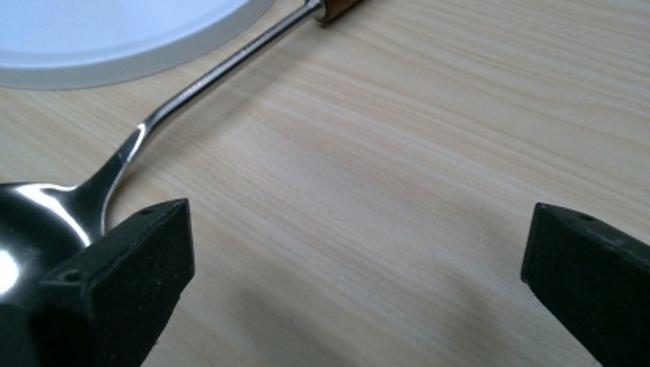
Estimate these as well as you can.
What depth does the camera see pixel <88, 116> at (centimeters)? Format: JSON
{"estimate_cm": 14.8}

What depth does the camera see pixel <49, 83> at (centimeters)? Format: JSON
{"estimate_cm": 15.3}

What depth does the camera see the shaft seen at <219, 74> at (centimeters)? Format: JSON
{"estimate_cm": 14.8}

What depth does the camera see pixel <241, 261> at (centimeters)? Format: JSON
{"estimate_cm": 11.6}

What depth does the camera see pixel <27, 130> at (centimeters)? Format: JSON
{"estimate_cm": 14.4}

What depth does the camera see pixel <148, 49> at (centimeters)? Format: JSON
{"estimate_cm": 15.4}

